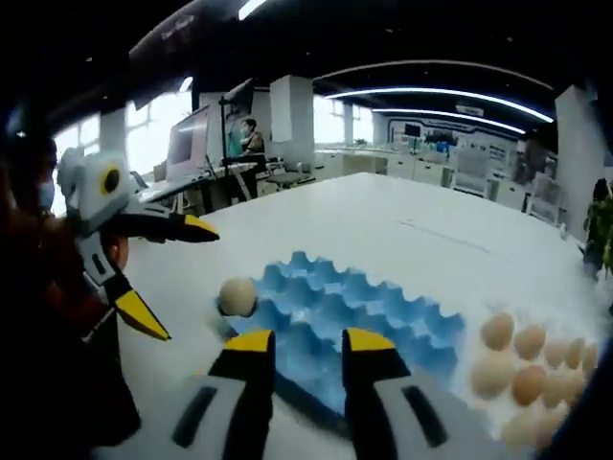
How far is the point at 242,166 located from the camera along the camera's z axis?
203.1 cm

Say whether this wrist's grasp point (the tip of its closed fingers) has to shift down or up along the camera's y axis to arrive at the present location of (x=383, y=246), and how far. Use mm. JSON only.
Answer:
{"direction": "up", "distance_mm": 38}

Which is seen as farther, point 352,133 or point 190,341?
point 352,133

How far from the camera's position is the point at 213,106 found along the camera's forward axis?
11.612 feet

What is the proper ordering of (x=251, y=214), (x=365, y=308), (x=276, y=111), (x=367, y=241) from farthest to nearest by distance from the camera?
1. (x=276, y=111)
2. (x=251, y=214)
3. (x=367, y=241)
4. (x=365, y=308)

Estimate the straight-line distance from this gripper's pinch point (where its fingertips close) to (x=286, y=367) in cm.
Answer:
5.7

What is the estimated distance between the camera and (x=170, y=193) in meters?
0.492

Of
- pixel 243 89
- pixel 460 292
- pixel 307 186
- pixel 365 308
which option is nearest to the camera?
pixel 365 308

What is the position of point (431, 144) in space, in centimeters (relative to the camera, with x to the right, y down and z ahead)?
(330.3, -251.3, 427.6)

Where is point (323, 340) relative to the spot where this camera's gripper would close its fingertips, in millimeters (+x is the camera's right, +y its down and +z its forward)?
(1, 33, 28)

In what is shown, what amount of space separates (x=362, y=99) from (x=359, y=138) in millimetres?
1400

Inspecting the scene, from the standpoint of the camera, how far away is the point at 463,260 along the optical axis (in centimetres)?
28.6

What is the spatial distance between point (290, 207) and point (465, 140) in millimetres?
7036

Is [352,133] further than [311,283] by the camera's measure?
Yes

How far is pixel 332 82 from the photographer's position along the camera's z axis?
4126mm

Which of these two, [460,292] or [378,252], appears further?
[378,252]

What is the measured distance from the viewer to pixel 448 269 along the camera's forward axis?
0.885 ft

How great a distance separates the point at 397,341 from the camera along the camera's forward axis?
151 mm

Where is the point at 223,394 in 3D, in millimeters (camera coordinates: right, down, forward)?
(-28, 51, 46)

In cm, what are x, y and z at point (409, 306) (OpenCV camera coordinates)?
(10.8, 7.4, 18.8)

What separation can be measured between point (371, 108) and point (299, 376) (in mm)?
7228

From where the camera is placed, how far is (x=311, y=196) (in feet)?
2.187

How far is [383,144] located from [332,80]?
277.1cm

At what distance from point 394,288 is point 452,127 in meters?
7.140

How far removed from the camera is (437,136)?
408.0cm

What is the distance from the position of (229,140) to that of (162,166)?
5.898 feet

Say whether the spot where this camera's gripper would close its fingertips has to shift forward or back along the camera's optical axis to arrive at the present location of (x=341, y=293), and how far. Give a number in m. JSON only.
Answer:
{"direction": "forward", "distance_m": 0.066}
